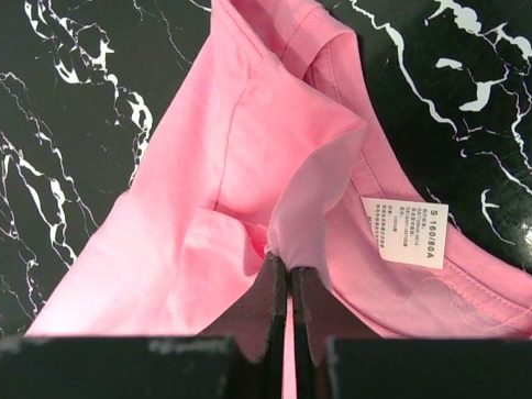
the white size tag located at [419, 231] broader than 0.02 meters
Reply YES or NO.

YES

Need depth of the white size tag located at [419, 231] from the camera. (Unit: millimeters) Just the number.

204

